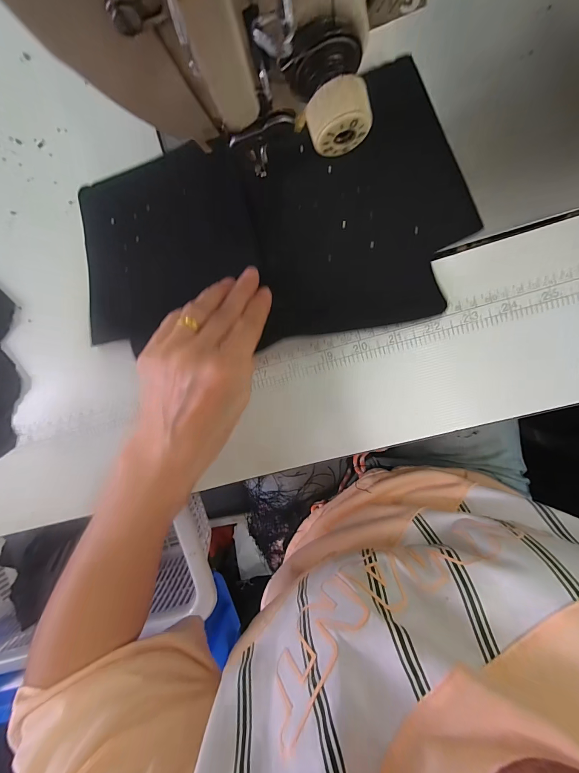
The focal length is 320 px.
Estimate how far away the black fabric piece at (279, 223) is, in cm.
23.0
